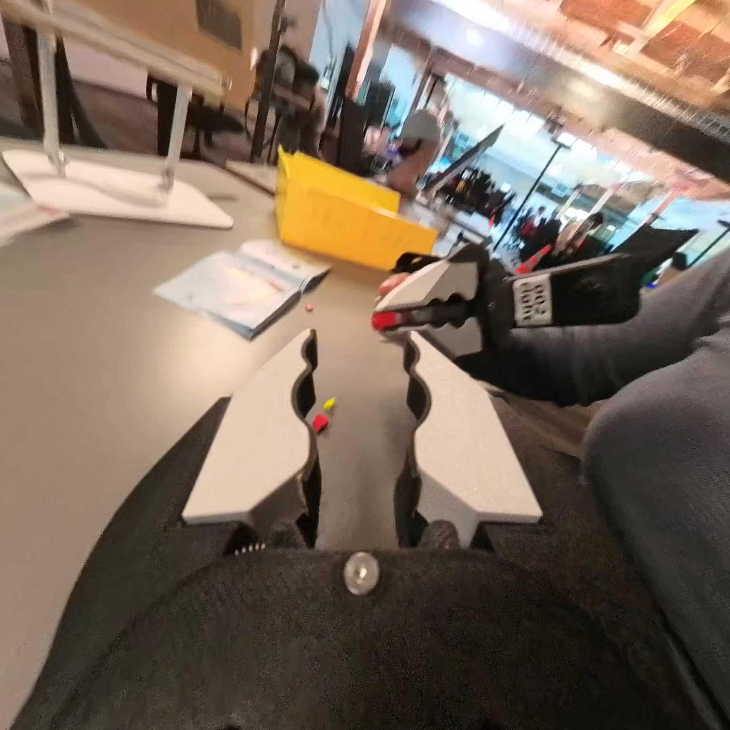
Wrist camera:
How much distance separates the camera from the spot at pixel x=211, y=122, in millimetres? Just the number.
2331
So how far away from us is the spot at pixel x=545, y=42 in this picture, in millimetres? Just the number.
4203
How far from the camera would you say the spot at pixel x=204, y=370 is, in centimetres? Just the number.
24.7
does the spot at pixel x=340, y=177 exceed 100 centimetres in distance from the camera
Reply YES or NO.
NO
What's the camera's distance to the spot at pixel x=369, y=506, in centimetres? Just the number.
21.3
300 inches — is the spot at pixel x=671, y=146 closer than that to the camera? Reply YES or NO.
YES
